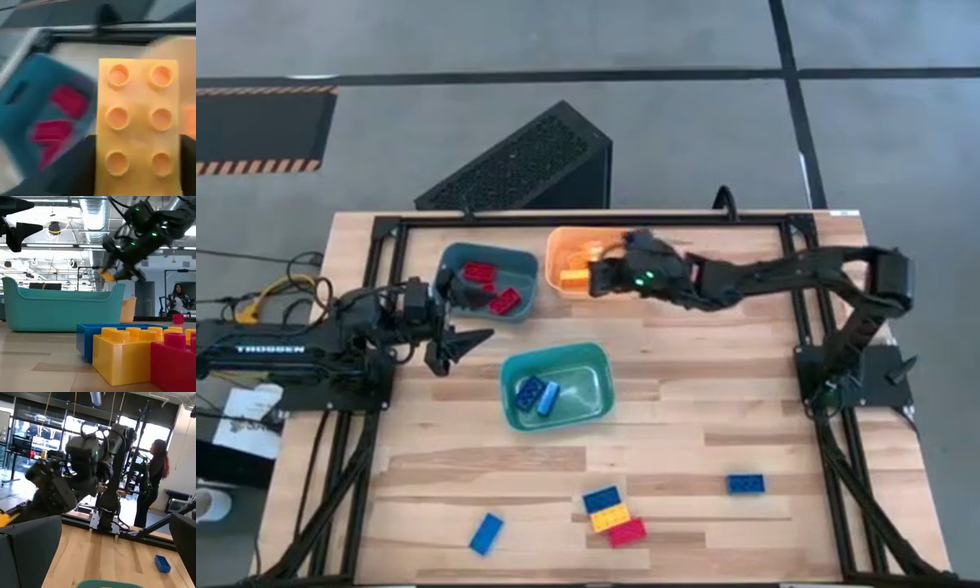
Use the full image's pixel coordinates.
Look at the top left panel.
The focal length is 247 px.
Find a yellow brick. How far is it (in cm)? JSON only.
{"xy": [137, 144], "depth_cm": 9.3}
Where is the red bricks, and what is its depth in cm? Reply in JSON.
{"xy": [51, 130], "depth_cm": 34.8}
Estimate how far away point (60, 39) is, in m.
0.52
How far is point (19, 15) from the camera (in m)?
3.11
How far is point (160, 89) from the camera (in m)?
0.10
